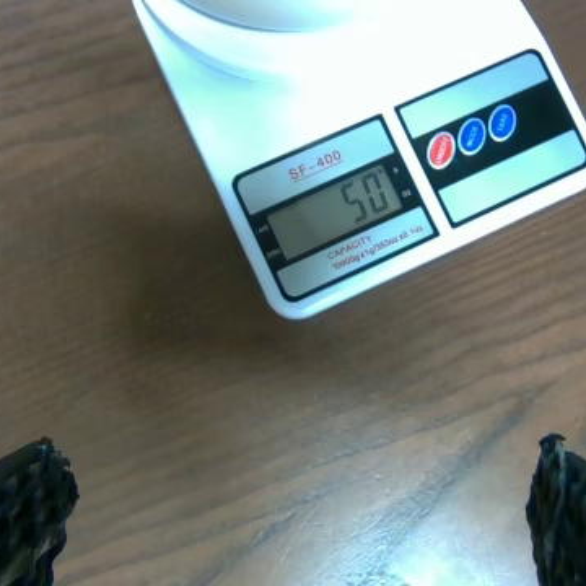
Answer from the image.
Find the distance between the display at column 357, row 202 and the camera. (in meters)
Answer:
0.212 meters
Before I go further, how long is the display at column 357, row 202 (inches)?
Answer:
2.0 inches
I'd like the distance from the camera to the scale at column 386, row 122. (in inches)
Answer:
8.5 inches
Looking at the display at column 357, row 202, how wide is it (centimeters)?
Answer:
2.0 centimeters
